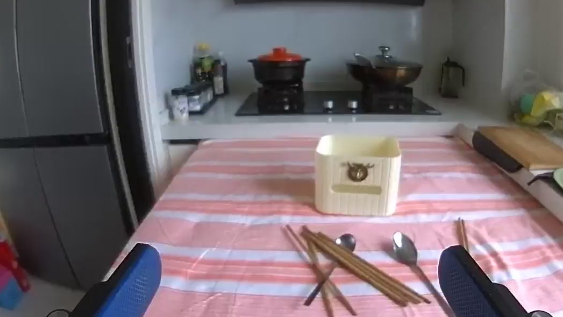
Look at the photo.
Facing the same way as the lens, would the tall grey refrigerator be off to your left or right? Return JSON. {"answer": "left"}
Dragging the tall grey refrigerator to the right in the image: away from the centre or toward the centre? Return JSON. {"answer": "toward the centre"}
